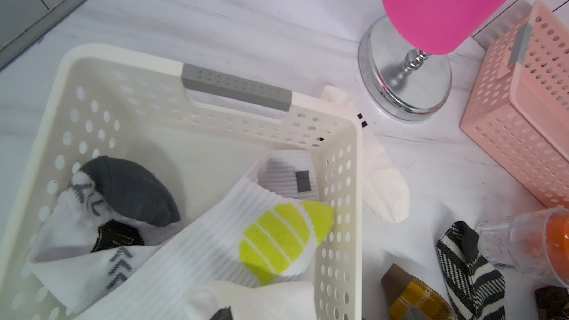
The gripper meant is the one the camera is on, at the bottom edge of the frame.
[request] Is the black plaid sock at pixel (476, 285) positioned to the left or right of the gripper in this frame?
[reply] right
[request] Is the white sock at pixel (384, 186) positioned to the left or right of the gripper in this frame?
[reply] right
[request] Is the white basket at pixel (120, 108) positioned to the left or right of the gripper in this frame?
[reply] left
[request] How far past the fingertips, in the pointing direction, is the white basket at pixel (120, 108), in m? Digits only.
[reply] 0.133
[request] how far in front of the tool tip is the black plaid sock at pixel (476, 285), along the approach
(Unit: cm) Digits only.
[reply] 13.6
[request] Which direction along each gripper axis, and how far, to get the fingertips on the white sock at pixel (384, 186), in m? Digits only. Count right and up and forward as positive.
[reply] [0.088, -0.043, 0.186]
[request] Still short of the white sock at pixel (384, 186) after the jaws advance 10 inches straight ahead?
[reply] No.
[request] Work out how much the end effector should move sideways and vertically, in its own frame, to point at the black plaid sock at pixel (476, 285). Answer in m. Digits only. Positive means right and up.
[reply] [0.195, -0.139]
